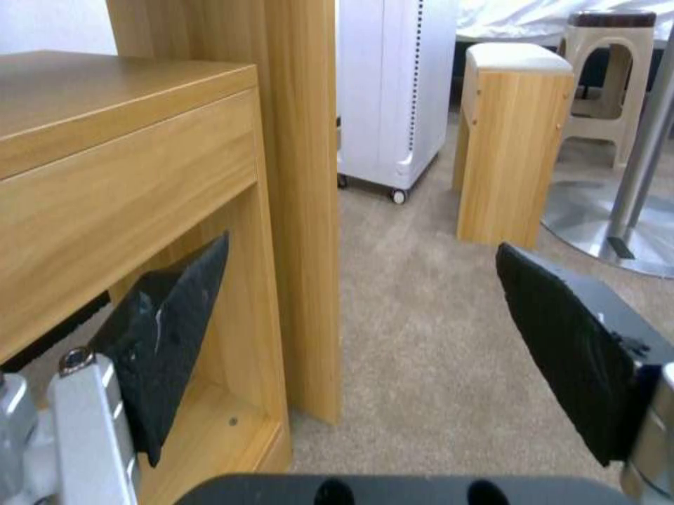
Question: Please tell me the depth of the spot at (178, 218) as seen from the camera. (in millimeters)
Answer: 304mm

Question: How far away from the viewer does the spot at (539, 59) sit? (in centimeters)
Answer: 92.7cm

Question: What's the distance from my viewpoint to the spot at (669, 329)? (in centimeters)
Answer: 78.8cm

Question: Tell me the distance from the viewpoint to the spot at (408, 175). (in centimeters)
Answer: 124.5cm

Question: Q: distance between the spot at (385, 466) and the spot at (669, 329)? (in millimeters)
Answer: 727mm

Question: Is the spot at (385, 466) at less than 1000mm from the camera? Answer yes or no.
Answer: yes

